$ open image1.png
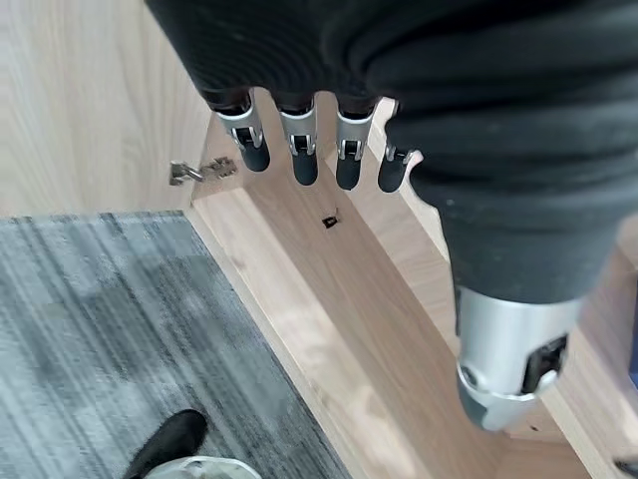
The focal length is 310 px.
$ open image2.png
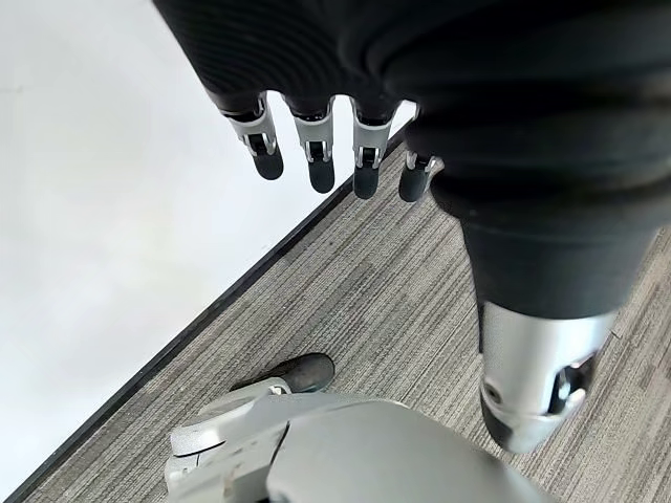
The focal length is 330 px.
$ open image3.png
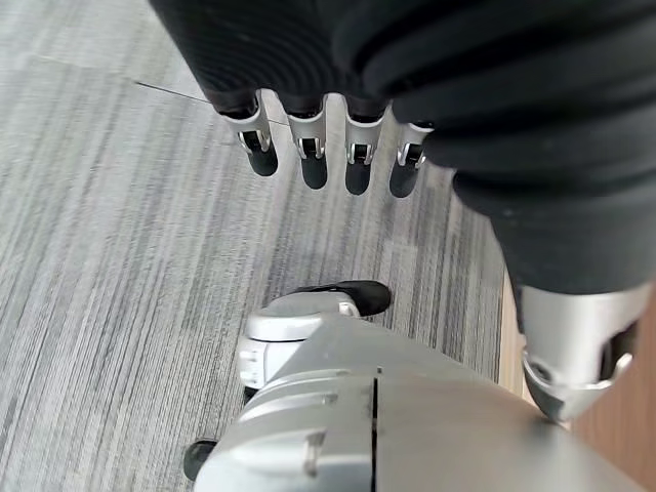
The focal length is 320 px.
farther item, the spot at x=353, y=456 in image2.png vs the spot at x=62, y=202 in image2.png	The spot at x=62, y=202 in image2.png.
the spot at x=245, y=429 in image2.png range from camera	23.0 cm.
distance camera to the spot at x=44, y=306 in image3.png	51.9 cm.
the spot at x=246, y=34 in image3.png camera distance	6.5 cm.
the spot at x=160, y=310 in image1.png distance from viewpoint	51.7 cm.
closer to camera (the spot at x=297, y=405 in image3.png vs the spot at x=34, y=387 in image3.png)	The spot at x=297, y=405 in image3.png.
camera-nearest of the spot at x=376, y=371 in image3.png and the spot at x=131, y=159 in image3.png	The spot at x=376, y=371 in image3.png.
